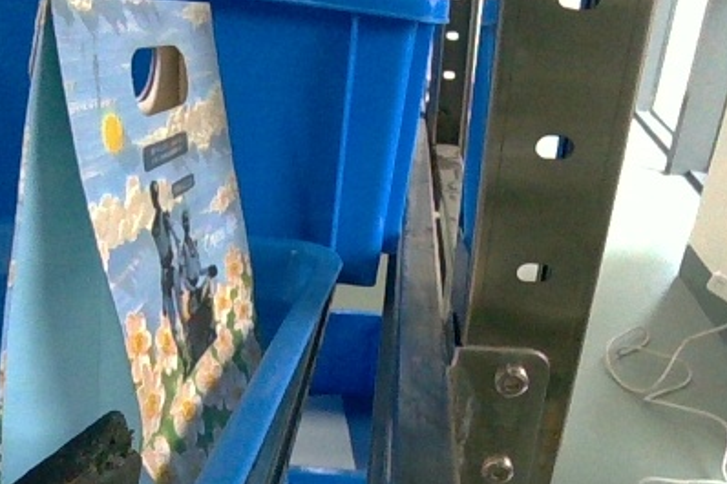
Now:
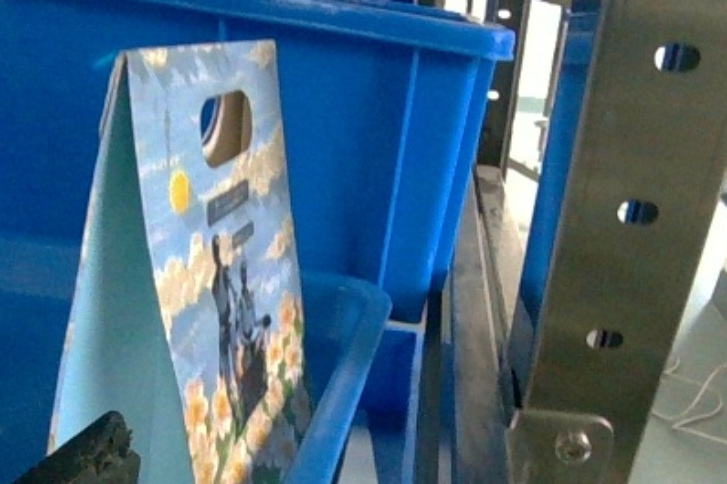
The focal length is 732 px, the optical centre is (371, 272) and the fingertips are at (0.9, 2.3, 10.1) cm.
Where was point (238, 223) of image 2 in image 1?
[177, 173]
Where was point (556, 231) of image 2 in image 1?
[481, 169]
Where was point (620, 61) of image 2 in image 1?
[526, 1]
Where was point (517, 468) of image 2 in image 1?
[461, 404]
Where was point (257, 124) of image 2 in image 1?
[193, 80]
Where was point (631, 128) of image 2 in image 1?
[540, 67]
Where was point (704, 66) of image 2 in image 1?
[603, 4]
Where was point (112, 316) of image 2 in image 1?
[53, 255]
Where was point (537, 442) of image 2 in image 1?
[478, 378]
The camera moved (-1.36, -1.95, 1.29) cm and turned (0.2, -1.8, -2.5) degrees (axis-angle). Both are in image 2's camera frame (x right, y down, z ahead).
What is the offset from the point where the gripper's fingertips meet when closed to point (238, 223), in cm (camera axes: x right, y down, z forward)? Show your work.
Same point in image 1: (177, 173)
Lens distortion: small
Without the rotation = (177, 173) rotated by (-0.2, 1.8, 2.5) degrees = (206, 169)
Shift in y = 169 - 223 = -54 px
Pixels from centre = 169 - 272 = -103 px
Depth = (focal length * move down - pixels from centre * move ahead) / shift = (732 * (-1.95) - (-103) * 1.29) / (-54) = (-1427.4 - (-132.87)) / (-54) = -1294.53 / (-54) = 24.0 cm
Right of the camera = (x - centre x) * depth / focal length = (238 - 371) * 24.0 / 732 = -4.4 cm
Down from the camera = (y - centre y) * depth / focal length = (223 - 272) * 24.0 / 732 = -1.6 cm
Offset = (right, down, depth) - fingertips = (-4.4, -1.6, 24.0) - (0.9, 2.3, 10.1) = (-5.3, -3.9, 13.9) cm
Between the fingers? no
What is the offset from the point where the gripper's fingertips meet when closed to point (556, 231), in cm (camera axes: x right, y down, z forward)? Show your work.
Same point in image 1: (481, 169)
Lens distortion: small
Without the rotation = (481, 169) rotated by (-0.2, 1.8, 2.5) degrees = (509, 176)
Shift in y = 176 - 231 = -55 px
Pixels from centre = 176 - 272 = -96 px
Depth = (focal length * move down - pixels from centre * move ahead) / shift = (732 * (-1.95) - (-96) * 1.29) / (-55) = (-1427.4 - (-123.84)) / (-55) = -1303.56 / (-55) = 23.7 cm
Right of the camera = (x - centre x) * depth / focal length = (556 - 371) * 23.7 / 732 = 6.0 cm
Down from the camera = (y - centre y) * depth / focal length = (231 - 272) * 23.7 / 732 = -1.3 cm
Offset = (right, down, depth) - fingertips = (6.0, -1.3, 23.7) - (0.9, 2.3, 10.1) = (5.1, -3.6, 13.6) cm
Between the fingers? no
